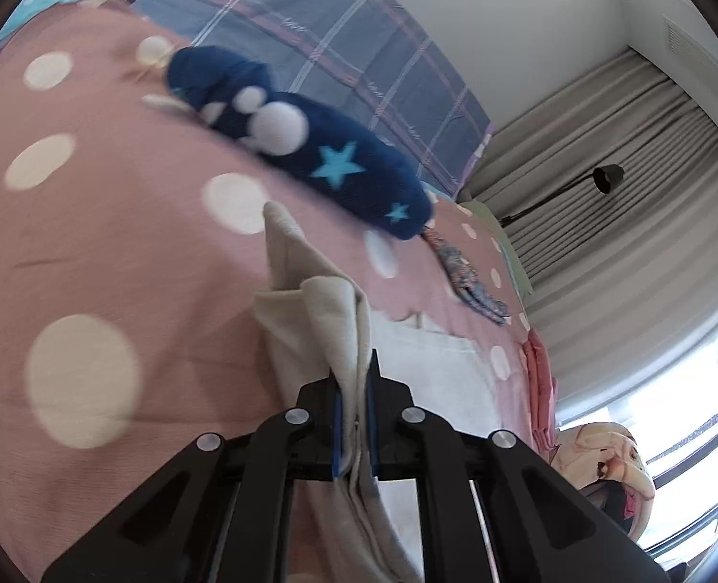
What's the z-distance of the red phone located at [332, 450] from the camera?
I'd need a view that shows the red phone, and this one doesn't.
For the log: distance between the surface at [586, 166] and the plaid blanket located at [336, 36]?
1323 millimetres
Depth reading at the surface at [478, 405]?
371 millimetres
Nearer to camera: the surface at [490, 131], or the patterned bluish cloth located at [465, 280]?
the patterned bluish cloth located at [465, 280]
